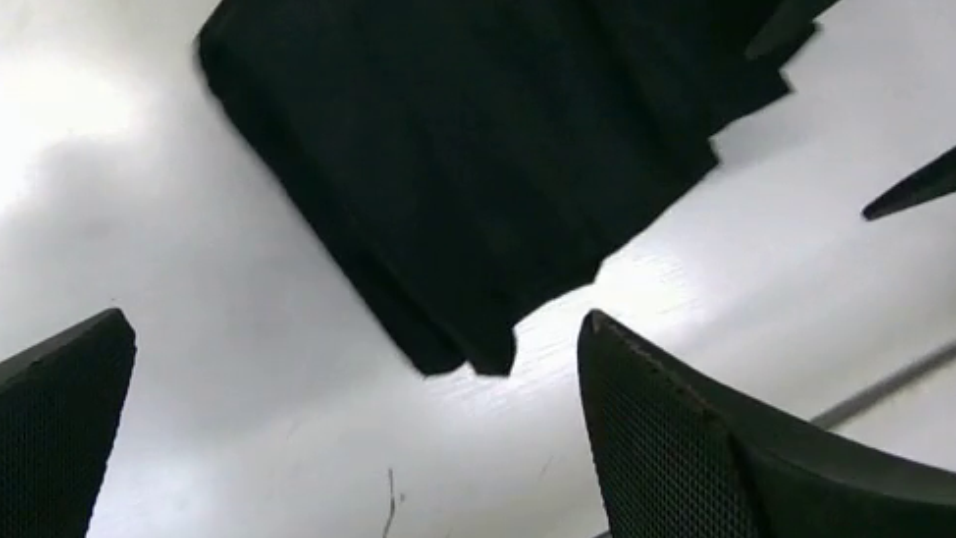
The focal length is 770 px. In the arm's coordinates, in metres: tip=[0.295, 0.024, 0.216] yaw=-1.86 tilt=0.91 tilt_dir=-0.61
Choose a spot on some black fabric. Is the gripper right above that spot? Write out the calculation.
Black fabric: at (479, 59)
Spot straight below the gripper: (196, 258)
Offset right in the image: about 0.109 m
Offset up in the image: about 0.086 m
Image right, in the arm's axes = (cos(yaw), sin(yaw)) = (cos(-1.86), sin(-1.86)) = (-0.285, -0.958)
Image up, in the arm's axes = (-sin(yaw), cos(yaw)) = (0.958, -0.285)
Move = offset right * image right + offset up * image up = 0.109 * (-0.285, -0.958) + 0.086 * (0.958, -0.285) = (0.051, -0.129) m
Target = tip + move = (0.295, 0.024) + (0.051, -0.129) = (0.346, -0.105) m
Distance to move = sqrt(0.051^2 + (-0.129)^2) = 0.139 m
Lined up (within 0.02 m)? 0.139 >= 0.02, so no
